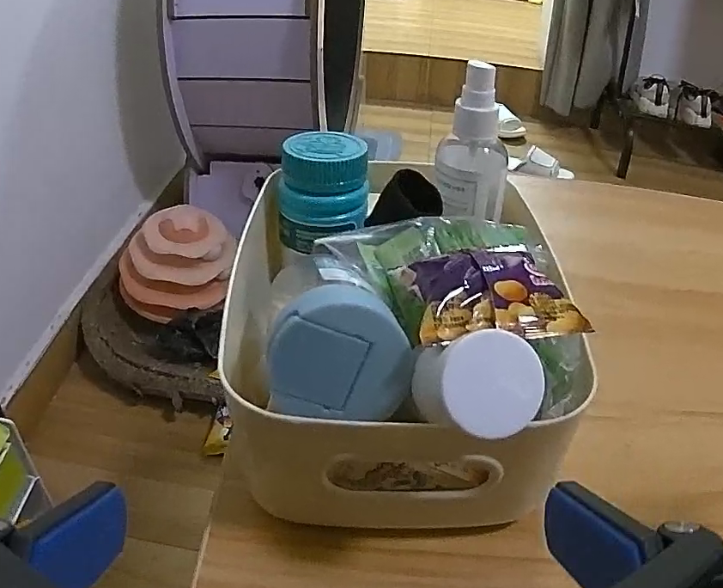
distance camera to the white-capped bottle near <485, 383> ... 18 centimetres
the cat toy near <176, 262> to the blue-lidded bottle near <337, 352> depth separation ... 81 centimetres
est. distance the white-capped bottle near <485, 383> to the cat toy near <176, 262> ... 91 centimetres
the teal-capped jar near <325, 191> distance to camera ... 31 centimetres
the purple cat wheel near <259, 9> → the purple snack bag near <485, 297> length ... 91 centimetres
farther item, point <710, 499> vs the purple snack bag near <485, 297> ... point <710, 499>
